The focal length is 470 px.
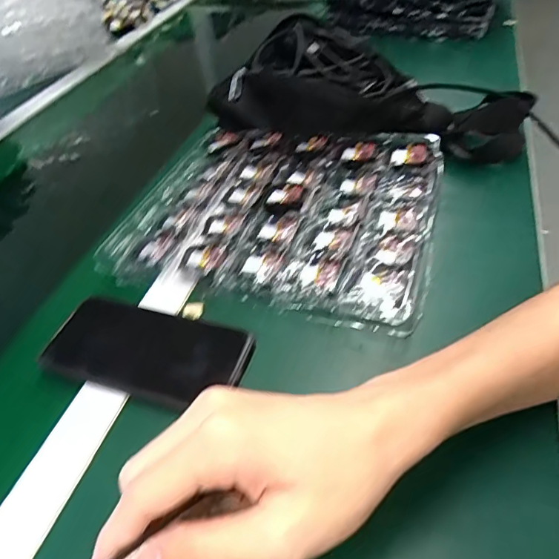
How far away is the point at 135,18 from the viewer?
3.541ft

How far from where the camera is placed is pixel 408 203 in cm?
46.3

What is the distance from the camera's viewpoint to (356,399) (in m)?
0.246

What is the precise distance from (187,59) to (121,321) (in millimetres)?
1146

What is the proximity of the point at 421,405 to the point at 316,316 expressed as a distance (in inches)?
6.13

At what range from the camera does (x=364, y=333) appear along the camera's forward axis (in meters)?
0.382

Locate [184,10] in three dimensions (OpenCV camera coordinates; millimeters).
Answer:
(-253, -721, 1263)

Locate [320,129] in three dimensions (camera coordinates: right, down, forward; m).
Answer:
(0.050, -0.182, 0.572)

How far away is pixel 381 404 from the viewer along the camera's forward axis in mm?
242

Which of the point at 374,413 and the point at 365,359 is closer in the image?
the point at 374,413

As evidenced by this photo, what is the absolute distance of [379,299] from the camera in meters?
0.375

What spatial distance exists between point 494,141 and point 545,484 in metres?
0.379

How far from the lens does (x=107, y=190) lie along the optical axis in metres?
1.024

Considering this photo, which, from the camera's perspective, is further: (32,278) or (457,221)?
(32,278)

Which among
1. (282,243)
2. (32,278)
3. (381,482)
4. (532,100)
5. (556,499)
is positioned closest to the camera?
(381,482)

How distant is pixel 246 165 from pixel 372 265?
0.222 meters

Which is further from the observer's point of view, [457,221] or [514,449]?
[457,221]

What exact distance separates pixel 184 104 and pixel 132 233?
100.9 cm

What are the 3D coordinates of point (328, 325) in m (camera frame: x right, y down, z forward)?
(0.041, 0.038, 0.389)

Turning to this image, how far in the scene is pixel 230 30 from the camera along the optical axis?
1.520 metres

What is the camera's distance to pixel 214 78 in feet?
4.662

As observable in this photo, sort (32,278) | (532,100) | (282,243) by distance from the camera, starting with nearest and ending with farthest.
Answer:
1. (282,243)
2. (532,100)
3. (32,278)

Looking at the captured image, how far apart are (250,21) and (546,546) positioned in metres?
1.508
